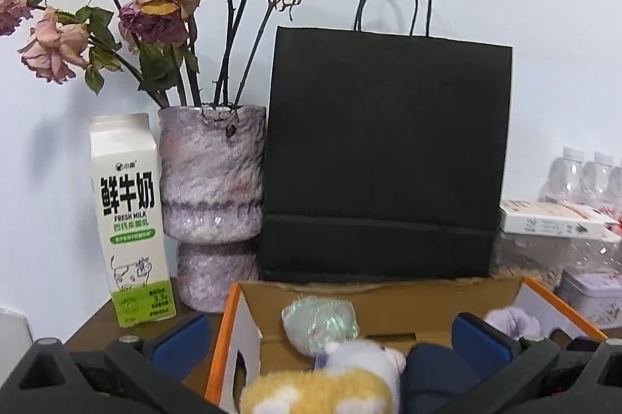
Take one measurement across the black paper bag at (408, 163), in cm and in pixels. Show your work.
Actual size ≈ 25.0 cm
Endpoints: (265, 151), (504, 172)
Apparent size = √((504 − 265)² + (172 − 151)²) = 240 px
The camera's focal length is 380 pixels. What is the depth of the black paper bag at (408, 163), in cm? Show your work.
Depth = focal length × actual size ÷ apparent size = 380 × 25.0 ÷ 240 = 39.6 cm
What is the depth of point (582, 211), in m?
0.382
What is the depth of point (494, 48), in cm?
33.2
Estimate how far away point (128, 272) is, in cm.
36.5
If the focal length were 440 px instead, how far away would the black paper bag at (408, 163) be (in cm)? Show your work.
Depth = focal length × actual size ÷ apparent size = 440 × 25.0 ÷ 240 = 45.8 cm
